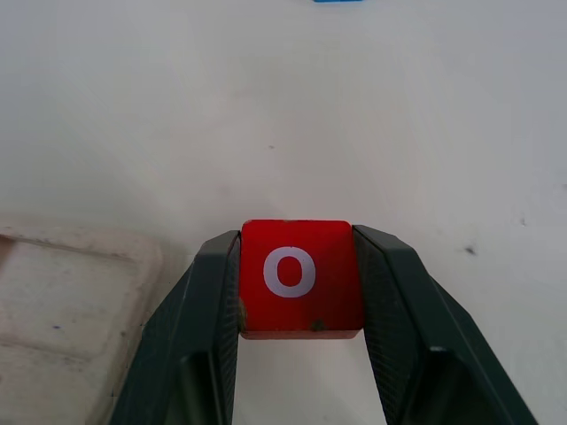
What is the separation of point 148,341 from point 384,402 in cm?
5.0

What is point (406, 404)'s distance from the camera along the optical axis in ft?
0.21

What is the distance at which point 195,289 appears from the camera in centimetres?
6.7

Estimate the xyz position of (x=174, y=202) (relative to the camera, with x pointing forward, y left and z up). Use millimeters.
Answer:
(133, 40, 4)

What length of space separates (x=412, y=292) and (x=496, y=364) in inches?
0.70

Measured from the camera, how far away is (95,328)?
10.6 cm

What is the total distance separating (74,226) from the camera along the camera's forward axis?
0.12 m

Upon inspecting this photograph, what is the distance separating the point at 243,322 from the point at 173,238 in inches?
2.04

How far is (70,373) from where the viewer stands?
0.10 metres

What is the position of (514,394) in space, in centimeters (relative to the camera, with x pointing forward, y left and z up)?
(5.6, -3.8, -3.0)

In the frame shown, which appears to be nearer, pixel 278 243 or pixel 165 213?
pixel 278 243

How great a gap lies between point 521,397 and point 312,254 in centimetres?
5.2

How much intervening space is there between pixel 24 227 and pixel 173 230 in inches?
2.12

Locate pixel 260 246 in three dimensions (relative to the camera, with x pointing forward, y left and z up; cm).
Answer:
(9.6, 0.5, -0.9)

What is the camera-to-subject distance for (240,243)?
97 millimetres

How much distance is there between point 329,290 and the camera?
8.9 cm

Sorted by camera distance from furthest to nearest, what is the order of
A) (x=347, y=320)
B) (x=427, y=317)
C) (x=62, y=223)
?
(x=62, y=223) > (x=347, y=320) > (x=427, y=317)

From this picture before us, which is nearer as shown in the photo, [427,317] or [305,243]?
[427,317]

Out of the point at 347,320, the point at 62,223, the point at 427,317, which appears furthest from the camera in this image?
the point at 62,223

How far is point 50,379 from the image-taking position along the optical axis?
0.330 ft

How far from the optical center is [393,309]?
0.07m

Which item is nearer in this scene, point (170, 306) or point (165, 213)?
point (170, 306)

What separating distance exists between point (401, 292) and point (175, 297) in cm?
4.3
